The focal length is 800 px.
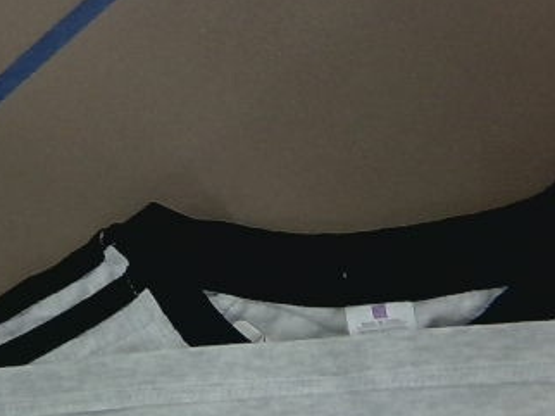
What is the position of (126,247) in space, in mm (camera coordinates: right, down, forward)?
(-62, 16, 324)

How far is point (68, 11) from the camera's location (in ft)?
1.111

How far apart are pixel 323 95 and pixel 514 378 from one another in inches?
5.14

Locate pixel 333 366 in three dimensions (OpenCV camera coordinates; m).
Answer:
(0.021, 0.061, 0.312)

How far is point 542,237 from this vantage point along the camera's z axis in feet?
1.029

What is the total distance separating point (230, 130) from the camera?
0.328m

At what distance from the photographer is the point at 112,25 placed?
0.337 meters

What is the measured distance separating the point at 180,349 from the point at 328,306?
6.1 centimetres

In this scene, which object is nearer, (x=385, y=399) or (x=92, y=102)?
(x=385, y=399)

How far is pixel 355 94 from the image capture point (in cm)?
32.6

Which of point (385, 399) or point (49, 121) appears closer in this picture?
point (385, 399)

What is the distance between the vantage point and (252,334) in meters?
0.322

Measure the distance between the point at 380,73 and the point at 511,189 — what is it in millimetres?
68

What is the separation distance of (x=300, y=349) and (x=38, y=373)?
4.25 inches

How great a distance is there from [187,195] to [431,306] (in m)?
0.106

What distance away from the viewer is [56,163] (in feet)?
1.089

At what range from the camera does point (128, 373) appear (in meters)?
0.319

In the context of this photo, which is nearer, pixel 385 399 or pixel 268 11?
pixel 385 399

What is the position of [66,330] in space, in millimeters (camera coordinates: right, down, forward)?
(-87, 50, 323)

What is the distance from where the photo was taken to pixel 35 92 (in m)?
0.336

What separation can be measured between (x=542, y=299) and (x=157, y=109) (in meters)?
0.168
